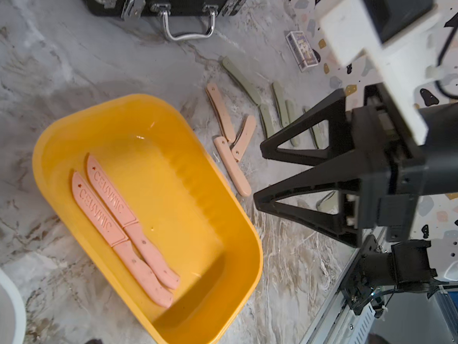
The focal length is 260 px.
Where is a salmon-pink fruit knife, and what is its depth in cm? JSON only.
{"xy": [85, 196], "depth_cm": 27.5}
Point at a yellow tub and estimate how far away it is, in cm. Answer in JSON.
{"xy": [137, 135], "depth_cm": 32.3}
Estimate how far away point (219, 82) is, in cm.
45.4
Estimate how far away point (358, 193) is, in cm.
15.5
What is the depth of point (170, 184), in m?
0.344
